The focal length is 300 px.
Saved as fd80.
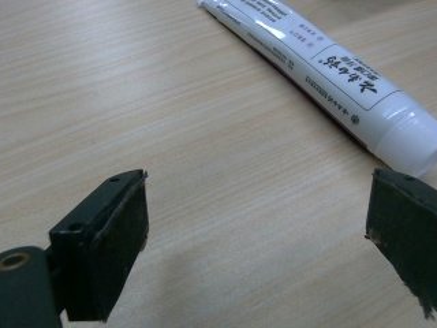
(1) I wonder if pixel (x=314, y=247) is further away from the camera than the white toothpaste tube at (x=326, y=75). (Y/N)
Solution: N.
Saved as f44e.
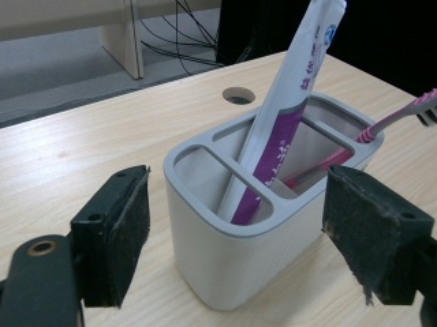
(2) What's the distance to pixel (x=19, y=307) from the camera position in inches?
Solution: 2.0 inches.
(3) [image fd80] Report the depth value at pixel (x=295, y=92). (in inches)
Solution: 6.9 inches.
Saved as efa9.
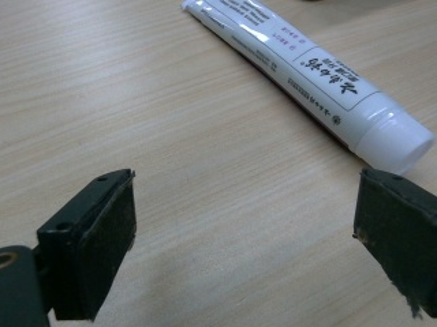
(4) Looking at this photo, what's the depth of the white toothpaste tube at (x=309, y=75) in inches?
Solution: 6.1 inches.
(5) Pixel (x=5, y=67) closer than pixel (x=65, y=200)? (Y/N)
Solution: N.
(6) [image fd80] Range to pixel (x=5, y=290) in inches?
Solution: 2.1 inches.
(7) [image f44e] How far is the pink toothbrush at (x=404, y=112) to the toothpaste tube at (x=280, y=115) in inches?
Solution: 2.8 inches.
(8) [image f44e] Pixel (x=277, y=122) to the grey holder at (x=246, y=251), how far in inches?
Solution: 3.4 inches.
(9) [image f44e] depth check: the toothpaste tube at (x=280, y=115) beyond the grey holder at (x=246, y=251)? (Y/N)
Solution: Y.
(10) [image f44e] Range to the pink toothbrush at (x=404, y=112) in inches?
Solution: 6.9 inches.
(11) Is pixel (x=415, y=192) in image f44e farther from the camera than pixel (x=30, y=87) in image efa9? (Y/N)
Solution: Y.
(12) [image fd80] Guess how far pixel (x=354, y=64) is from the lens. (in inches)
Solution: 5.7 inches.
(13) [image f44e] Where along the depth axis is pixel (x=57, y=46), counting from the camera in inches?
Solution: 75.1 inches.
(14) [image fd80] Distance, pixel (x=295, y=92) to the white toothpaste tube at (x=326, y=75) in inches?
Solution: 1.1 inches.
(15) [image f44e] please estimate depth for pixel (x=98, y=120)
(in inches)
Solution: 14.7 inches.
